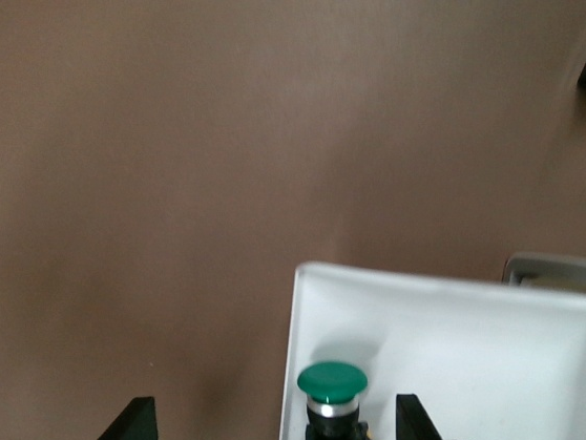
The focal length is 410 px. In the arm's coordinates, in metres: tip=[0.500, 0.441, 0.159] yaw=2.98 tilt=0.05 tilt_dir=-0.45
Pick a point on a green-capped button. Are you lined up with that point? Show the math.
Green-capped button: pixel (333, 382)
Where the gripper would land: (296, 309)
Gap right in the picture ~ 0.026 m
Gap up in the picture ~ -0.027 m
Picture right, in the arm's axes = (cos(yaw), sin(yaw)) = (cos(2.98), sin(2.98)) = (-0.987, 0.161)
Picture up, in the arm's axes = (-sin(yaw), cos(yaw)) = (-0.161, -0.987)
Move = gap right * picture right + gap up * picture up = 0.026 * (-0.987, 0.161) + (-0.027) * (-0.161, -0.987) = (-0.021, 0.031) m
Goal = tip + move = (0.500, 0.441) + (-0.021, 0.031) = (0.479, 0.472) m
Length of the move = sqrt((-0.021)**2 + 0.031**2) = 0.037 m
Lined up (within 0.02 m)? 0.037 >= 0.02, so no
